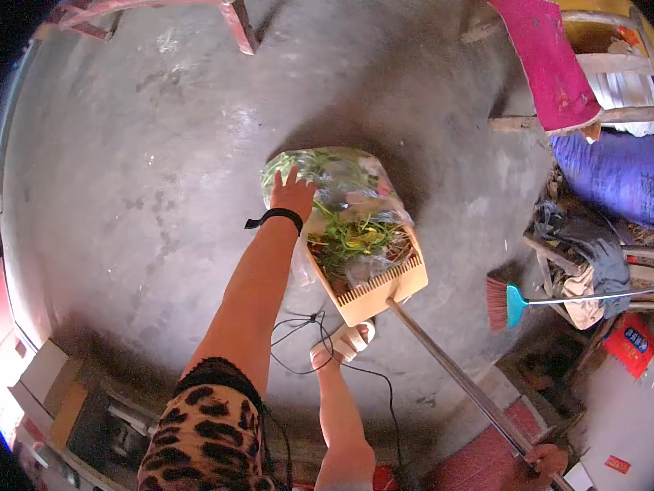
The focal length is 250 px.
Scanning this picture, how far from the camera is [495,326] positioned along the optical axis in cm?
87.3

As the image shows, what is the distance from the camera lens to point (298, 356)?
873 mm

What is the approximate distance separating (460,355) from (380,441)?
2.330 ft

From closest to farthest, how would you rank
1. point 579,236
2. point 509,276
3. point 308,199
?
1. point 308,199
2. point 579,236
3. point 509,276

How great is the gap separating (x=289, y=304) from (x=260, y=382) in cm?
57.1

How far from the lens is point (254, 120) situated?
0.605 m

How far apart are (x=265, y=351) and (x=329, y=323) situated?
56.3 cm

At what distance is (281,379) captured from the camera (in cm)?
97.7

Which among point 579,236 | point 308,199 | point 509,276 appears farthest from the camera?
point 509,276

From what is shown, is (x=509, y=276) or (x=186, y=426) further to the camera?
(x=509, y=276)

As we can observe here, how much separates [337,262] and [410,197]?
330mm

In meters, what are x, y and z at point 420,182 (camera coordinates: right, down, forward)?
(0.283, -0.197, 0.719)

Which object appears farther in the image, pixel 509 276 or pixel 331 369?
pixel 509 276

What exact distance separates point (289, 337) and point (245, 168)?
60.2 cm

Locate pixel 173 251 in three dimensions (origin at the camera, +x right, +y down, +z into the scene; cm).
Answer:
(-52.5, 1.4, 74.2)

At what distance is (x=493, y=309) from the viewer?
85.6 cm

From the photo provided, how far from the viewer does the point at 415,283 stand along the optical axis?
61.5 centimetres

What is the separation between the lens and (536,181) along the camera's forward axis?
69.8 centimetres

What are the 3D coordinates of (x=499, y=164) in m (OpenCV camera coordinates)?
(0.575, -0.283, 0.671)

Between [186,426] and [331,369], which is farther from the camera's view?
[331,369]

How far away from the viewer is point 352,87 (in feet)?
1.985

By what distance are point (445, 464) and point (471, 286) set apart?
129.3 cm

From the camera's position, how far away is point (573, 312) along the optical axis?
57.9cm
